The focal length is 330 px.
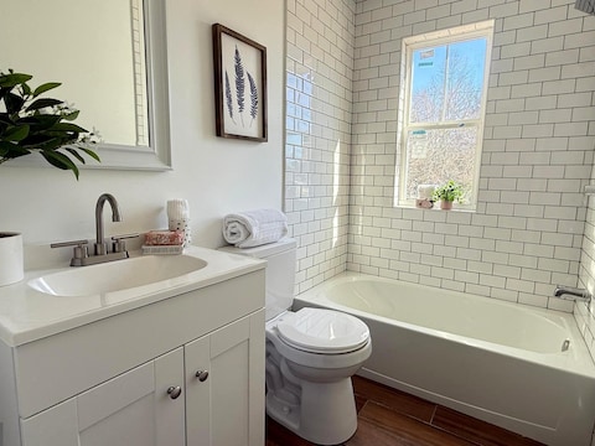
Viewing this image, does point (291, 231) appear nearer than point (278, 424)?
No

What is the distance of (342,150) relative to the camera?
2.64 meters

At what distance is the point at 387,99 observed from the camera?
252 centimetres

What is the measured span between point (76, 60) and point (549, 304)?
2.75m

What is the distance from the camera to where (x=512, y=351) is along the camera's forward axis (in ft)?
5.31

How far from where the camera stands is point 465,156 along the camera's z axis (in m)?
2.33

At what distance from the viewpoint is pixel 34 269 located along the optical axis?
1.14 metres

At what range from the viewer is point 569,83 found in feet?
6.03

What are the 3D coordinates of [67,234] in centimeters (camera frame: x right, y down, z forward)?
(-78, 4, 123)

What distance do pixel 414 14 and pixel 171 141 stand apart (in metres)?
2.00

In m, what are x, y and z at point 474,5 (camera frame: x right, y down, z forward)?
(1.18, -1.44, 2.11)

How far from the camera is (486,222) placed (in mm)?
2193

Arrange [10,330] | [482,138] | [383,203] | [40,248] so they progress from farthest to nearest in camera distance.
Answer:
1. [383,203]
2. [482,138]
3. [40,248]
4. [10,330]

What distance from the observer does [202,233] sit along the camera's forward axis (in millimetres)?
1644

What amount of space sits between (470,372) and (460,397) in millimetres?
163

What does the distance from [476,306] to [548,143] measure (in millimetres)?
1163

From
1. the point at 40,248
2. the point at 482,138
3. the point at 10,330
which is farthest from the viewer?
the point at 482,138

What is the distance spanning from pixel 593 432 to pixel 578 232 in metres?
1.08

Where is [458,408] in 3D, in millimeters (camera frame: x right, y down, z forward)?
(888, 1018, 1759)

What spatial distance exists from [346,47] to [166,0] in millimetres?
1538

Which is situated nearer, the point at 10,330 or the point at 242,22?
the point at 10,330

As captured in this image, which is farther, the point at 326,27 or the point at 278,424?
the point at 326,27

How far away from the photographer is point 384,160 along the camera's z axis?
2588 mm
